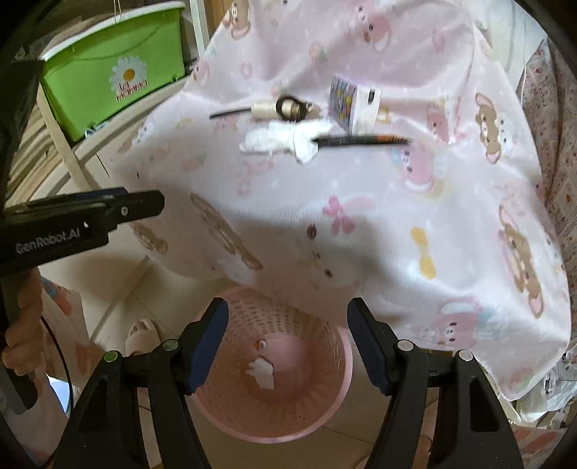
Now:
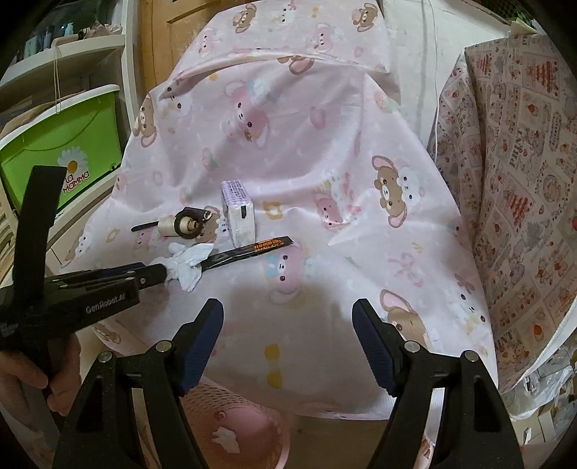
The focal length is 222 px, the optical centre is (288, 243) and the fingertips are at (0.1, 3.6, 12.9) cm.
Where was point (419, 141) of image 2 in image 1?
[515, 94]
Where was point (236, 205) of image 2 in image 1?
[366, 87]
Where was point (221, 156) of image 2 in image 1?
[333, 52]
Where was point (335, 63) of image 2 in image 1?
[453, 2]
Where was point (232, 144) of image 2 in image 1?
[348, 42]
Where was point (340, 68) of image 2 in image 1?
[457, 8]
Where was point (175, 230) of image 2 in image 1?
[276, 110]
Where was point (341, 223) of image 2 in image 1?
[447, 143]
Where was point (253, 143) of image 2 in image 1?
[371, 46]
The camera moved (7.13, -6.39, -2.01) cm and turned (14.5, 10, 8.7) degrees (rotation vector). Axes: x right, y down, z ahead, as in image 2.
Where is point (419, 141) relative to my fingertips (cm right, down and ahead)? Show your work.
Match in image 1: (515, 94)
Lens distortion: too large to triangulate
Depth by eye ≈ 23.0 cm
Right of the camera ≈ 17.2 cm
Down from the camera ≈ -13.4 cm
Offset = (right, down, depth) − fingertips = (17.2, -13.4, 23.0) − (0.1, 3.6, 12.9) = (17.1, -17.0, 10.1) cm
Would the fingertips close on that exact spot? no
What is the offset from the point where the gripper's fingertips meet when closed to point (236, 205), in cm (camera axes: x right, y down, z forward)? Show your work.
Match in image 1: (366, 87)
Lens distortion: too large to triangulate
Depth by eye ≈ 21.1 cm
Right of the camera ≈ -5.1 cm
Down from the camera ≈ -3.8 cm
Offset = (right, down, depth) − fingertips = (-5.1, -3.8, 21.1) − (0.1, 3.6, 12.9) = (-5.2, -7.4, 8.2) cm
Would the fingertips close on that exact spot? no
